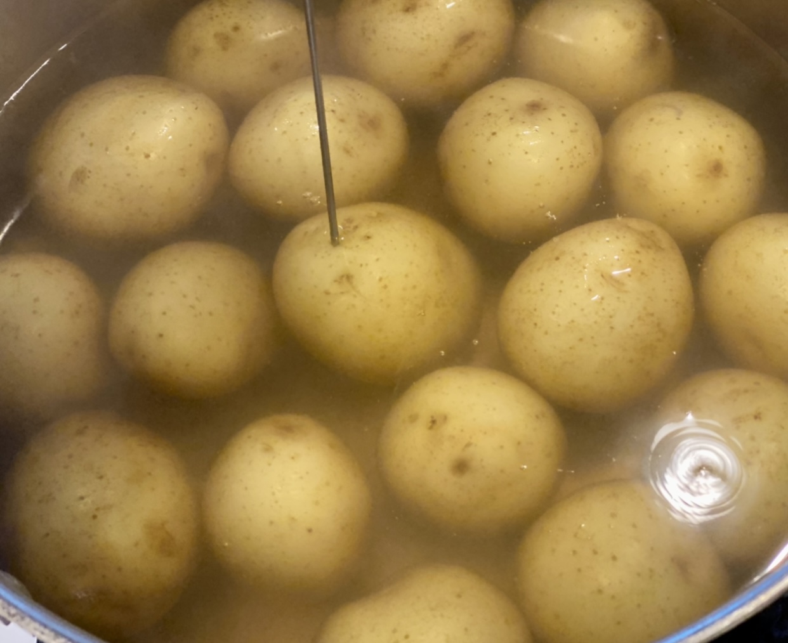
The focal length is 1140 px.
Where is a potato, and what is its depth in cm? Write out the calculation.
Location: (101, 522)
Edges: (72, 415), (133, 632)
Span in the image = √((133 - 72)² + (632 - 415)²) = 225 px
Physical span ≈ 6.2 cm
Depth = focal length × physical span / span in the image = 1140 × 6.2 / 225 = 31.4 cm
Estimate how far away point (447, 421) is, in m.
0.32
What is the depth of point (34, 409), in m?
0.34
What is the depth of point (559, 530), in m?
0.31
